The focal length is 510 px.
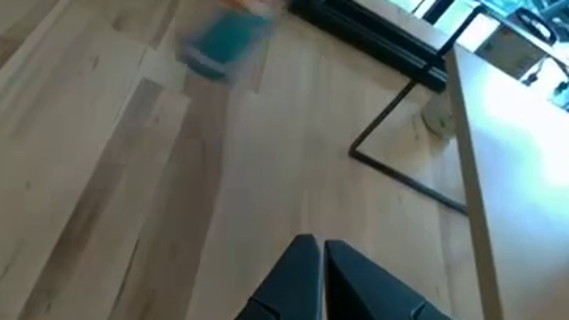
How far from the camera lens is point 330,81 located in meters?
0.56

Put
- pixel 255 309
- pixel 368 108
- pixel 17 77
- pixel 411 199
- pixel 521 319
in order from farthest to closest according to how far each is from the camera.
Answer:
pixel 368 108
pixel 411 199
pixel 17 77
pixel 521 319
pixel 255 309

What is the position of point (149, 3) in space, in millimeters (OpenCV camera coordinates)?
(-130, -150, 489)

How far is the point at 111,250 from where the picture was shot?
0.32 m

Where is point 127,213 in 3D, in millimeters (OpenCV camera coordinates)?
(-105, 36, 339)

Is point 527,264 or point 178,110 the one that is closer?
point 527,264

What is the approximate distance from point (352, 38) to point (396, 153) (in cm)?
17.6

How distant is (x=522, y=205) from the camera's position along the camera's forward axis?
0.30 metres

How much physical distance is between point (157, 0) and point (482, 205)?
36.7cm

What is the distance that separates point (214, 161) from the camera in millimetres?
407

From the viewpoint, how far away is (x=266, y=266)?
36.9 cm

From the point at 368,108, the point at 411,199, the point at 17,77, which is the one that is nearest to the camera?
the point at 17,77

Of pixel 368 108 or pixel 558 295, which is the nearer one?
pixel 558 295

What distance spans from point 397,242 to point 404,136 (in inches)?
6.17

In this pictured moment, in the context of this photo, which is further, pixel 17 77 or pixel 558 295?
pixel 17 77

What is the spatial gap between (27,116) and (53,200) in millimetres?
69

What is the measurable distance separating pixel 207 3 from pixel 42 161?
27.4cm

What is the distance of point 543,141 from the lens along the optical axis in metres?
0.38

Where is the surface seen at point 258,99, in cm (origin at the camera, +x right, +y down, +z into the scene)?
(-2.4, -5.7, 48.2)

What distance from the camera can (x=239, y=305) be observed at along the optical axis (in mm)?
339

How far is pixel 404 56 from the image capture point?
653mm

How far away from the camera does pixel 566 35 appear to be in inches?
124.91

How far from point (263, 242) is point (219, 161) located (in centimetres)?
7.7
